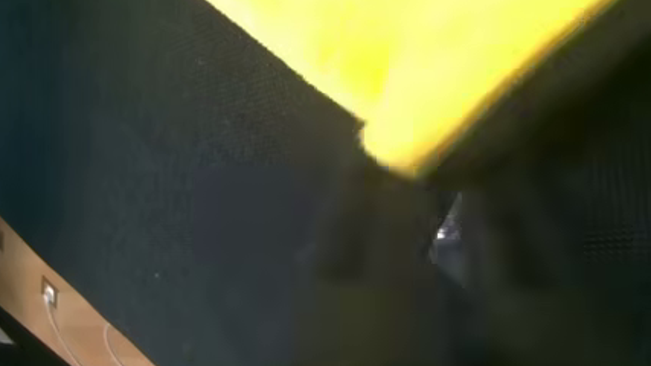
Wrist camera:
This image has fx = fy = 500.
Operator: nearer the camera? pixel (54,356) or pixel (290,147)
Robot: pixel (290,147)
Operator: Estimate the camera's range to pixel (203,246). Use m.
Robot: 0.213
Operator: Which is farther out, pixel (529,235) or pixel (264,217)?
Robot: pixel (264,217)
